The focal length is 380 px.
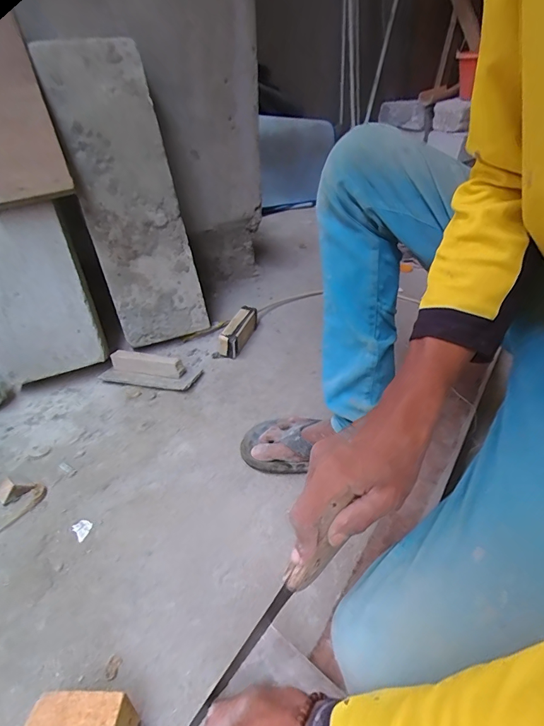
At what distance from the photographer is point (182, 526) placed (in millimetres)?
553

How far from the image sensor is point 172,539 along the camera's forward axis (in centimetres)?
53.7

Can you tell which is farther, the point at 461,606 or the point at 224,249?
the point at 224,249

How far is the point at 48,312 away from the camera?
762 mm

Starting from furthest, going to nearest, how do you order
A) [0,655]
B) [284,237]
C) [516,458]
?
[284,237] → [0,655] → [516,458]

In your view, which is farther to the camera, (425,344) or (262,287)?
(262,287)

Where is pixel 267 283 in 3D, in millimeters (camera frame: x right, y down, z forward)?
(-15, -251, 1199)

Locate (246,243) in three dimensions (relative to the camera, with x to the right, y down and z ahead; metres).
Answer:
(-0.079, -0.367, 1.175)

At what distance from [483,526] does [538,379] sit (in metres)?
0.137

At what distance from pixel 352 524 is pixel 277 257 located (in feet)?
4.020

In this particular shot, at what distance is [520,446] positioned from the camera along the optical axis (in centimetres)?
31.3

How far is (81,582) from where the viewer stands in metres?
0.492

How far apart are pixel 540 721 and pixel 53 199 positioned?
0.889m

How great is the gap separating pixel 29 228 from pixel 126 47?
1.455 ft

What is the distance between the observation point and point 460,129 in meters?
1.670

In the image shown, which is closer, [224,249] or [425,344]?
[425,344]

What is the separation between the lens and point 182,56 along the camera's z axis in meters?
0.897

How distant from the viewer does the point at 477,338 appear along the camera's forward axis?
1.064 feet

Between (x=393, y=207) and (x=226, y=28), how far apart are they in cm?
85.4

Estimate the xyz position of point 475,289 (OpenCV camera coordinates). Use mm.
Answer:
(172, -62, 321)

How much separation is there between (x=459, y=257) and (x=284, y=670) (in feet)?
1.270

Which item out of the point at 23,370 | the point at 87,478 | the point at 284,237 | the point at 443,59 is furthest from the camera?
the point at 443,59

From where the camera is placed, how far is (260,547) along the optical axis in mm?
523
